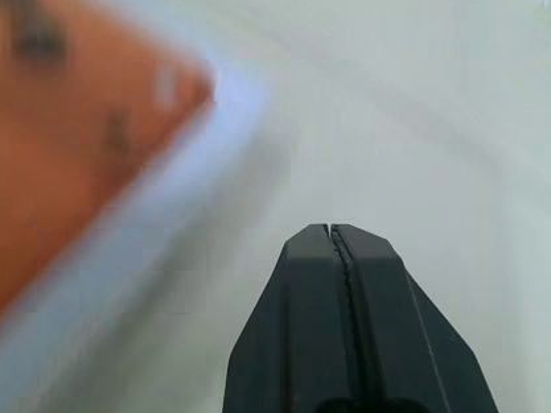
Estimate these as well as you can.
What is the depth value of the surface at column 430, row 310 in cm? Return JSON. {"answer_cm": 7}
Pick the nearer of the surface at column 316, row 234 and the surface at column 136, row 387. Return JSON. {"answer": "surface at column 316, row 234"}
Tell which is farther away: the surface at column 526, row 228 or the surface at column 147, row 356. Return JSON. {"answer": "surface at column 526, row 228"}
